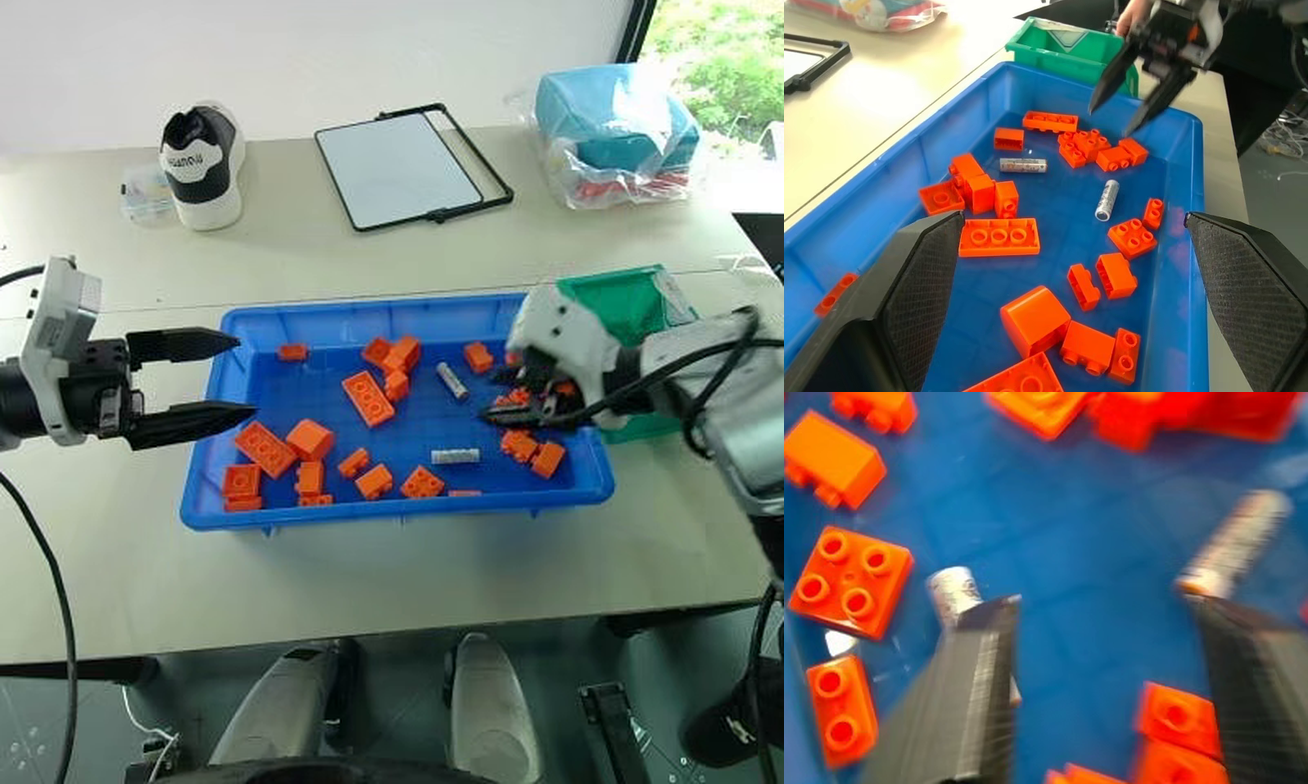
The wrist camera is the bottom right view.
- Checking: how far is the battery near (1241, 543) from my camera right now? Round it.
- It's 17 centimetres away.
